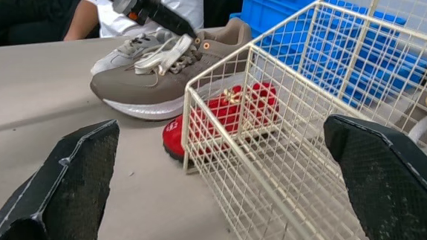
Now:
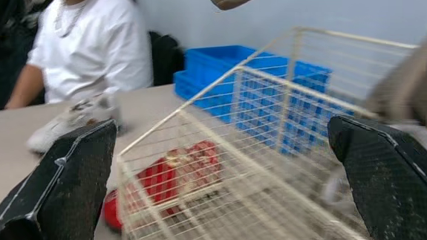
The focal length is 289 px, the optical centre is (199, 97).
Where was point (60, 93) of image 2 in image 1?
[113, 30]
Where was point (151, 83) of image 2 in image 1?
[202, 25]
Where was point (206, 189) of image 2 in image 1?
[264, 128]
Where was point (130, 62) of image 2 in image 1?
[183, 1]
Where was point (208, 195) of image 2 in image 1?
[266, 134]
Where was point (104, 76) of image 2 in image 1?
hidden
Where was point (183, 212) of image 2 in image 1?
[242, 146]
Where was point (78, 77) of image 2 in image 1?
hidden
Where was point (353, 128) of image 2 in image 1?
on the gripper
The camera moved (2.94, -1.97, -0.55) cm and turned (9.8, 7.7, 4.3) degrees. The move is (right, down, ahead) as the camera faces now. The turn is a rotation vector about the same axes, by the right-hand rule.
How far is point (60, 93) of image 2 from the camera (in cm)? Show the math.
In image 1: (113, 30)
Lens distortion: small
Corrected for the turn = (113, 30) rotated by (-9.8, -7.7, -4.3) degrees = (68, 87)
Disparity in x = 68 - 60 = 8 px, too small to triangulate
Depth by eye ≈ 90.4 cm
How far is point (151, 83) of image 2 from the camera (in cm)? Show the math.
In image 1: (202, 25)
Lens distortion: small
Corrected for the turn = (202, 25) rotated by (-9.8, -7.7, -4.3) degrees = (160, 77)
Disparity in x = 160 - 151 = 9 px, too small to triangulate
Depth by eye ≈ 87.1 cm
